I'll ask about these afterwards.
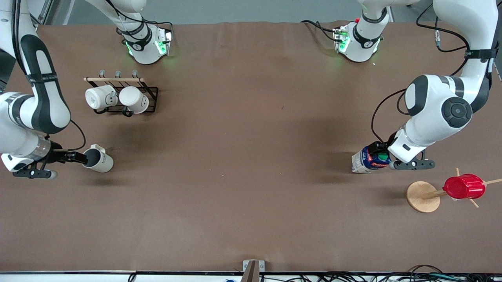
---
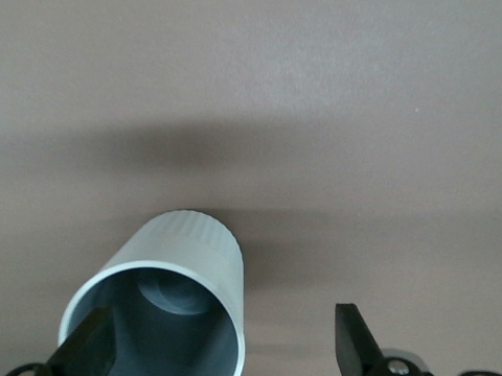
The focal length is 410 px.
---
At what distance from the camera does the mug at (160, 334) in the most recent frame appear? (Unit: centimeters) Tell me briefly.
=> That's 25.3 cm.
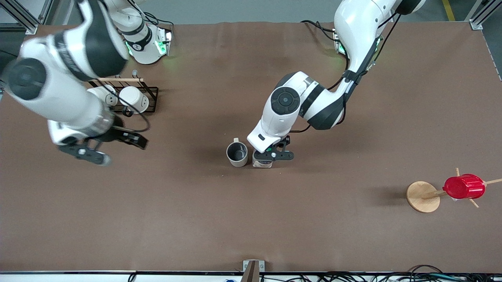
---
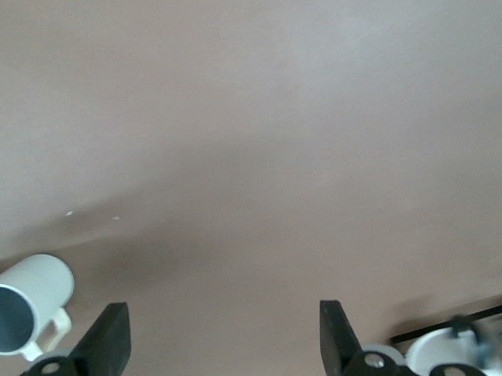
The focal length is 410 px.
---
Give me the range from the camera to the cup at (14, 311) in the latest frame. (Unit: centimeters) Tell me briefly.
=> Its depth is about 47.9 cm.
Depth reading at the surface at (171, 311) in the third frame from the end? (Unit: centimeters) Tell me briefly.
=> 27.7 cm, roughly.
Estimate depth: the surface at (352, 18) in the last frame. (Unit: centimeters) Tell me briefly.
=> The surface at (352, 18) in the last frame sits about 45.2 cm away.
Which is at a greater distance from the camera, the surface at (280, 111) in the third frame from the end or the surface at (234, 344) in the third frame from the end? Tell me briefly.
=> I think the surface at (280, 111) in the third frame from the end.
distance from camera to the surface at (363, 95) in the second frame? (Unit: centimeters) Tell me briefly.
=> I'd say 24.7 cm.
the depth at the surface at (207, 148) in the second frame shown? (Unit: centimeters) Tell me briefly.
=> 25.6 cm or so.
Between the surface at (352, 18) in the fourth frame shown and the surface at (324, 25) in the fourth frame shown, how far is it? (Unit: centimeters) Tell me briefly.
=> Around 3.3 cm, point to point.
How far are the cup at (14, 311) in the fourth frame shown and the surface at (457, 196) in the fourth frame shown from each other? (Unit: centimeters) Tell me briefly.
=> About 55.1 cm apart.
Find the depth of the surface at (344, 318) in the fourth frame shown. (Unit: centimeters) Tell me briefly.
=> I'd estimate 13.9 cm.
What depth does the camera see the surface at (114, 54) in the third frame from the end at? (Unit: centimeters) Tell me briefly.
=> I'd estimate 24.4 cm.
